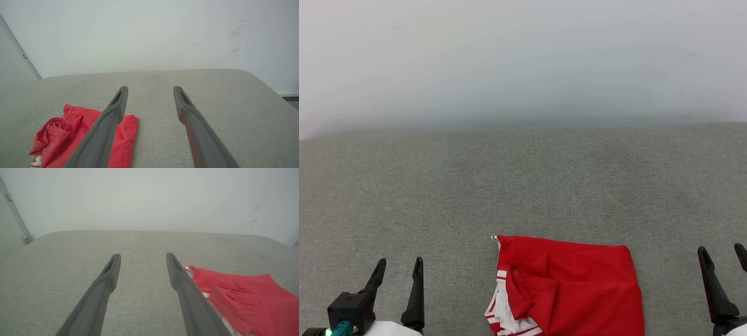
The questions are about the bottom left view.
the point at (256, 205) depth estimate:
67.4 cm
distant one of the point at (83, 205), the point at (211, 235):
The point at (83, 205)
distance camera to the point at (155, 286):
25.2 cm
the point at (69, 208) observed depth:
61.8 cm
